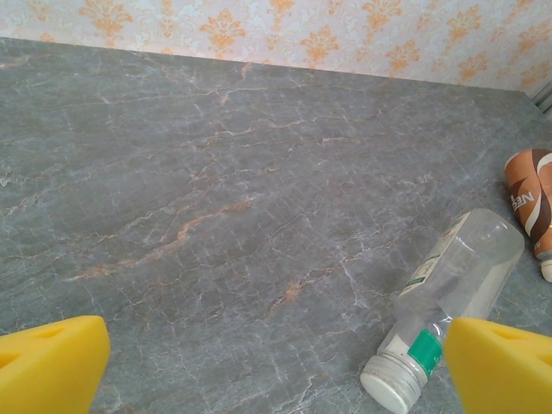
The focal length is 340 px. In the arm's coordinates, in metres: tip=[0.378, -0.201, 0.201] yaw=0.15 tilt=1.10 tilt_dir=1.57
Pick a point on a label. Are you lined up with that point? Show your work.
Label: pixel (420, 276)
Where the gripper would land if it went straight down: (205, 406)
Error right in the picture ≈ 0.171 m
Error up in the picture ≈ 0.099 m
Picture right, in the arm's axes = (cos(yaw), sin(yaw)) = (cos(0.15), sin(0.15)) = (0.989, 0.149)
Picture up, in the arm's axes = (-sin(yaw), cos(yaw)) = (-0.149, 0.989)
Move = error right * picture right + error up * picture up = 0.171 * (0.989, 0.149) + 0.099 * (-0.149, 0.989) = (0.154, 0.123) m
New position = tip + move = (0.378, -0.201) + (0.154, 0.123) = (0.532, -0.078) m
Length of the move = sqrt(0.154^2 + 0.123^2) = 0.197 m
Lined up (within 0.02 m)? 0.197 >= 0.02, so no
